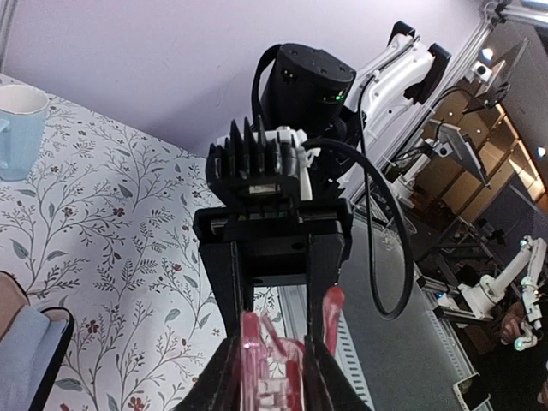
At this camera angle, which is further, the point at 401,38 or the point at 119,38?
the point at 119,38

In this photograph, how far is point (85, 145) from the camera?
429mm

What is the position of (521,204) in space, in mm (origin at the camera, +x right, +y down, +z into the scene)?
(3115, 32, 2717)

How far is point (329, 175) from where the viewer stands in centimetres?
27.3

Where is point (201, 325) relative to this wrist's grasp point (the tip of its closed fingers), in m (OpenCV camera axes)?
(-0.082, 0.092, 0.219)

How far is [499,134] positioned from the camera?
3332 millimetres

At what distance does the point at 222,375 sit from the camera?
0.227 ft

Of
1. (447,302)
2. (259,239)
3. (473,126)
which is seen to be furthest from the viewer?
(473,126)

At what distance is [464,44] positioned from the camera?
57.0cm

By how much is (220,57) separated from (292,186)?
0.527 meters

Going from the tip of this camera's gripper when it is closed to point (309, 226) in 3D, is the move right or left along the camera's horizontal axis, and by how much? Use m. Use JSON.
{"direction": "right", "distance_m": 0.022}

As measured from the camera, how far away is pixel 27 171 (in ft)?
0.977

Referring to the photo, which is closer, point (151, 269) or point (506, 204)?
point (151, 269)

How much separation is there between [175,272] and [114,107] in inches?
17.06

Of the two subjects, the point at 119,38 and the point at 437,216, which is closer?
the point at 119,38

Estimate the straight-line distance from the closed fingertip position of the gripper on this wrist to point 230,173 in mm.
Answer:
65

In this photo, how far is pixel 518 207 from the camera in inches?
108.30

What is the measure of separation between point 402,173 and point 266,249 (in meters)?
1.328

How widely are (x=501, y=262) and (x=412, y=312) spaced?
327.5 centimetres

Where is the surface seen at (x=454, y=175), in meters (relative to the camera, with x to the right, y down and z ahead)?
(2.660, -0.374, 3.684)

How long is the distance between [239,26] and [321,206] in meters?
0.501

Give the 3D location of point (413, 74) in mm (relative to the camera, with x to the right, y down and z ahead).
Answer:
(184, -165, 323)

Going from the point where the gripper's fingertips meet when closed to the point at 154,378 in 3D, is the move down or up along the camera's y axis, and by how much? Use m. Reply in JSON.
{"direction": "down", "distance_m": 0.119}

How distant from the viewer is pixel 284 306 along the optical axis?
16.24 inches

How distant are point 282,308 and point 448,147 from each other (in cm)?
75.3

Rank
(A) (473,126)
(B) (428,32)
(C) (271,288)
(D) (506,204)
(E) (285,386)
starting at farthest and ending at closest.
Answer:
(A) (473,126)
(D) (506,204)
(B) (428,32)
(C) (271,288)
(E) (285,386)

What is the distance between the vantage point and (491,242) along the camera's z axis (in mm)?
2960
